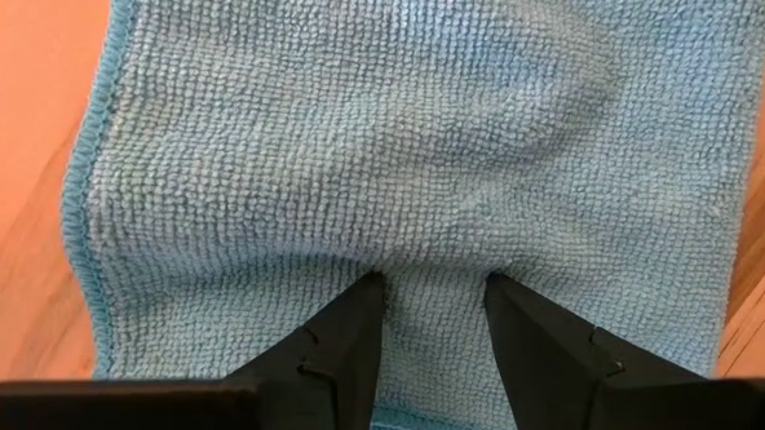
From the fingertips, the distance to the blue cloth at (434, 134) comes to 4 centimetres.
